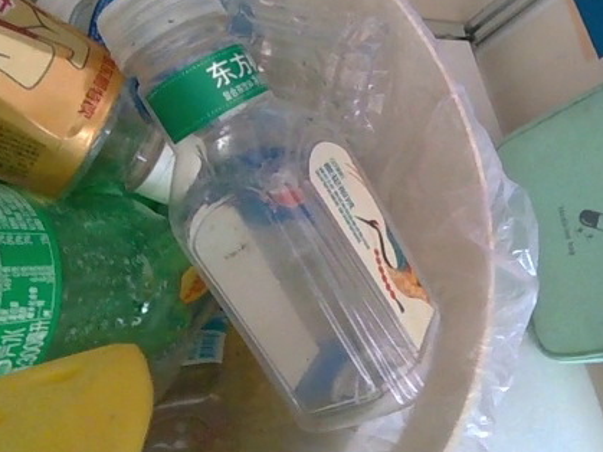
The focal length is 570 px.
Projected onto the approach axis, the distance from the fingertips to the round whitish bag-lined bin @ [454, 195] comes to 5.6 in.
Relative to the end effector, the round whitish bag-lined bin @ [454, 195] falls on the right.
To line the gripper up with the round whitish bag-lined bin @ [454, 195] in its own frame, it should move 1.1 in right and 1.8 in down.
